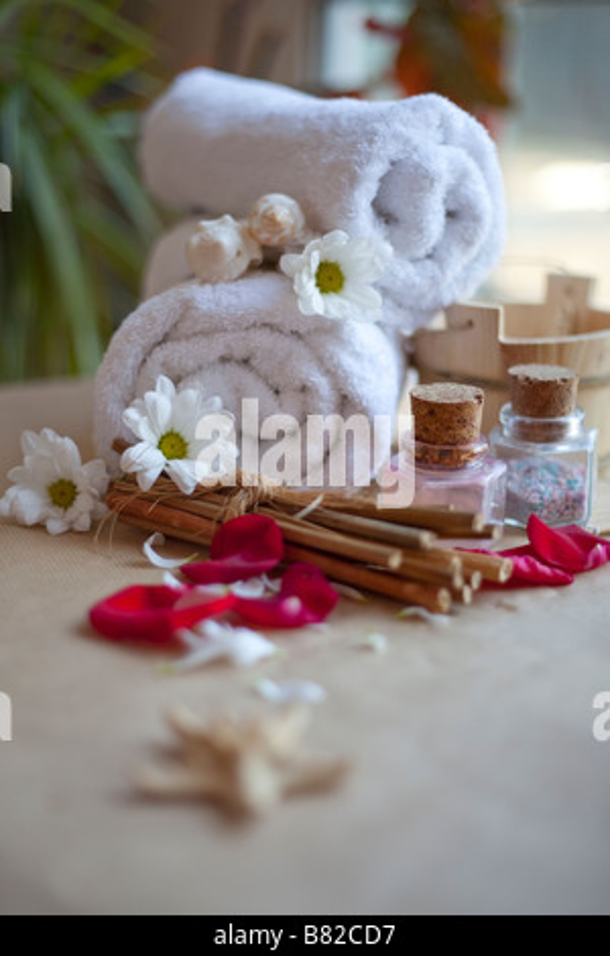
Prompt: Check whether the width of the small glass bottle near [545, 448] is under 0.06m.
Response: yes

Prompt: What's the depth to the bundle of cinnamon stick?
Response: 0.581m

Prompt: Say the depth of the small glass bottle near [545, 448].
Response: 0.614m

